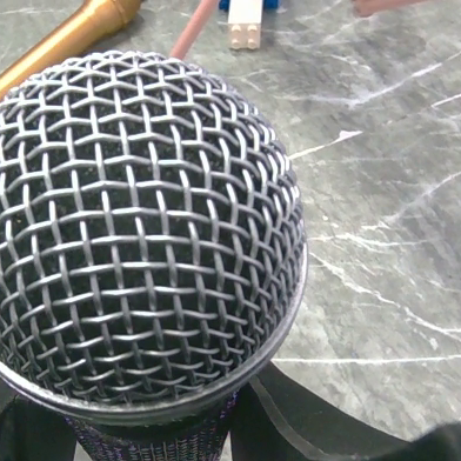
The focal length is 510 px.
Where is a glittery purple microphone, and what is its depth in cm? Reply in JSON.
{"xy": [127, 228], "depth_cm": 6.5}
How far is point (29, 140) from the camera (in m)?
0.069
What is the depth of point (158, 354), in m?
0.068
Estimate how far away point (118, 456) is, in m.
0.102
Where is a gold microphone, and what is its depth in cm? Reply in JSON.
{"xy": [58, 41], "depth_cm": 52.1}
